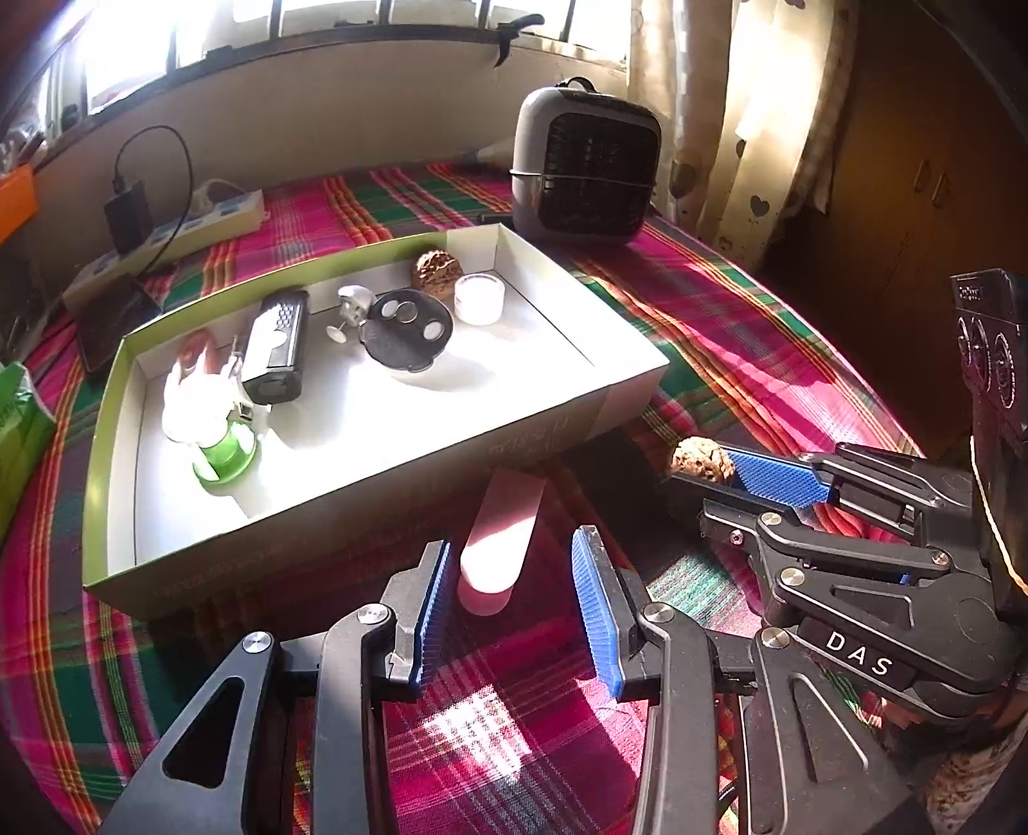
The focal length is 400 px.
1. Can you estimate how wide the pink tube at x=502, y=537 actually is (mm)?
About 18 mm.
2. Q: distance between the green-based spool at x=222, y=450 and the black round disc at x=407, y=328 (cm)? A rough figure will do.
Close to 10 cm.
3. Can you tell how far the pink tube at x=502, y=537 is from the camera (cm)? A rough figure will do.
I'd estimate 12 cm.
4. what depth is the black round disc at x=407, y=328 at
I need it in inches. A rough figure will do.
The depth is 7 in.
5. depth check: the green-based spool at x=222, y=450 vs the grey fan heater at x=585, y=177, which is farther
That would be the grey fan heater.
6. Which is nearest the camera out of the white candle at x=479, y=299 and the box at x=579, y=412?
The box is nearer.
